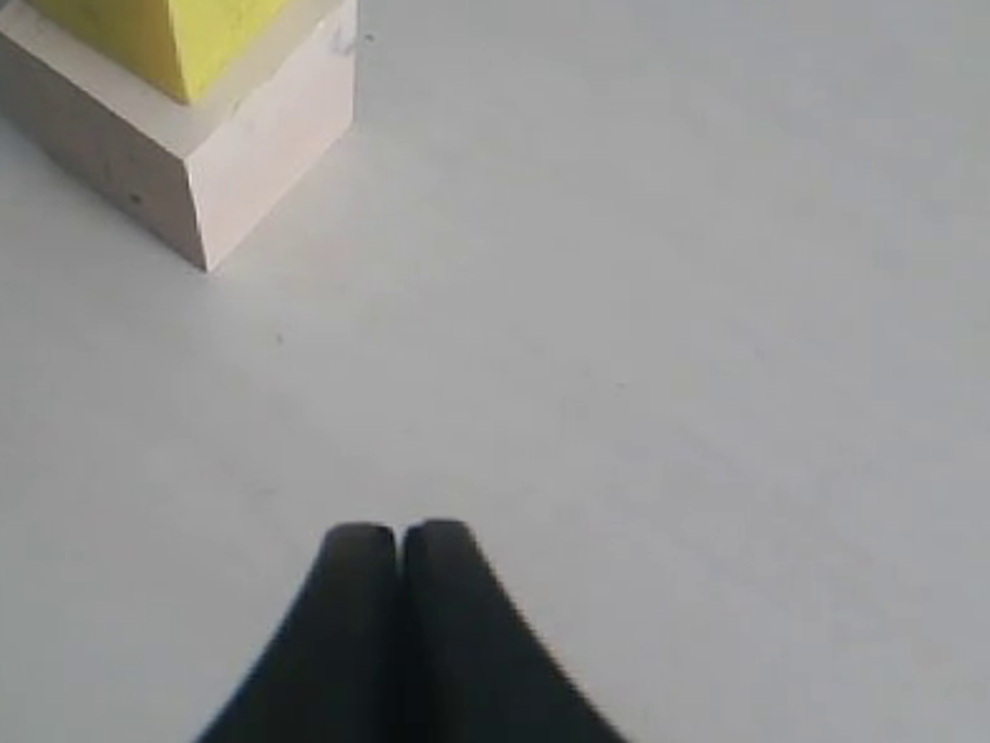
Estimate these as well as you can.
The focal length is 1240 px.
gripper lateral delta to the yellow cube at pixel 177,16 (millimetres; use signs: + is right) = -53
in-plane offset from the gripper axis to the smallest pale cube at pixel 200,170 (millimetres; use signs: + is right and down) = (-54, 27)
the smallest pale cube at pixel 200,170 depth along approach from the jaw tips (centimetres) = 25.7
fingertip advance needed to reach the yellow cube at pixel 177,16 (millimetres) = 230
